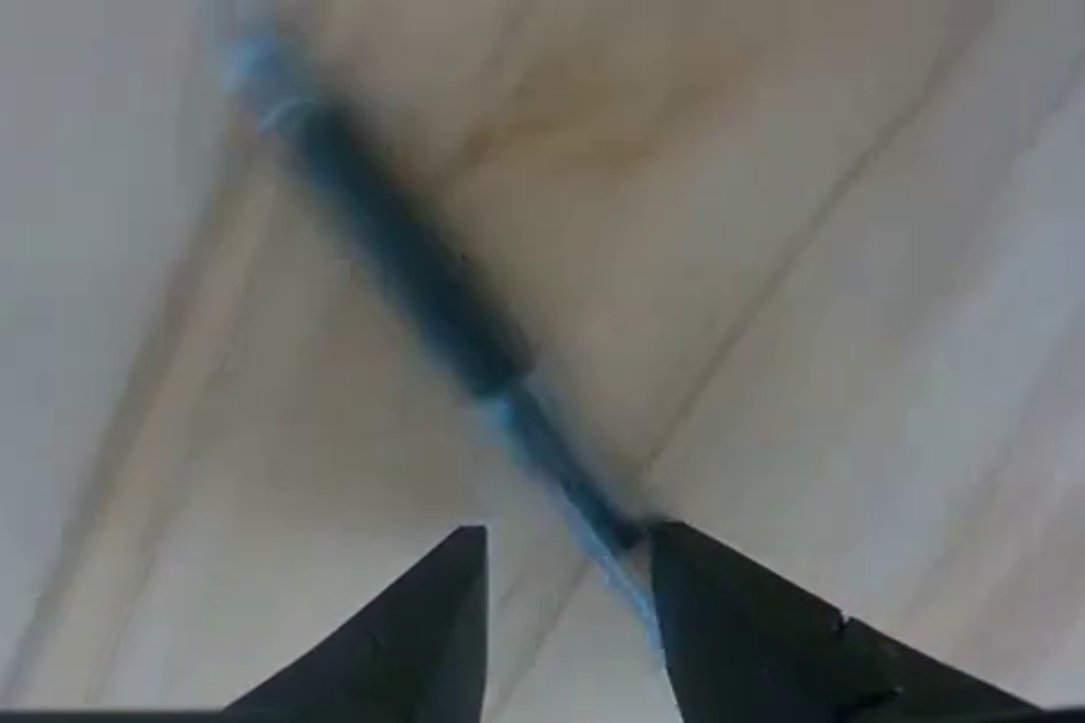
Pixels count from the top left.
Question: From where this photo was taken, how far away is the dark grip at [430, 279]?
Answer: 4.0 inches.

